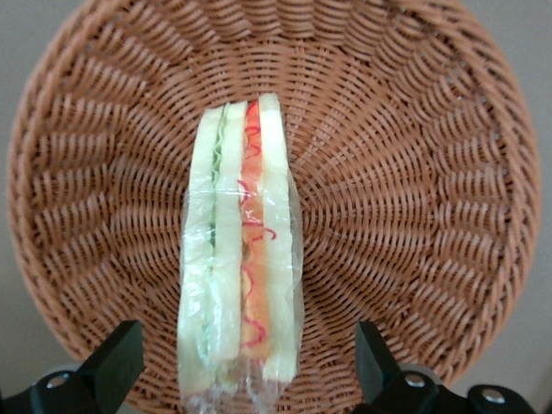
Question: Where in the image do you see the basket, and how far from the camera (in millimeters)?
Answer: 426,216, 240 mm

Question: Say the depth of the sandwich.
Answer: 154 mm

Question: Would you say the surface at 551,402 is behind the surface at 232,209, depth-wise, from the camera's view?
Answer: Yep

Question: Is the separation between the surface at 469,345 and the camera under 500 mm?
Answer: Yep

